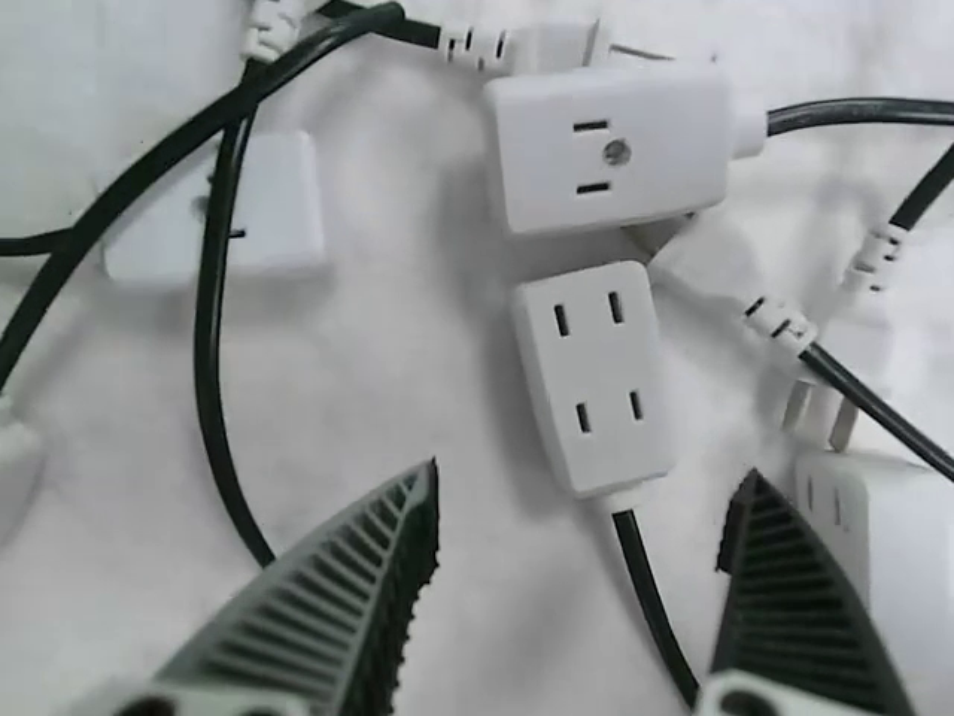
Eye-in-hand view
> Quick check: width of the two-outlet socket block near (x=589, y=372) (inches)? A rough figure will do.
1
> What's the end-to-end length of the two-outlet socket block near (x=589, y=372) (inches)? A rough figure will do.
2
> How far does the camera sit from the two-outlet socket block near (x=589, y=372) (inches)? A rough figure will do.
5
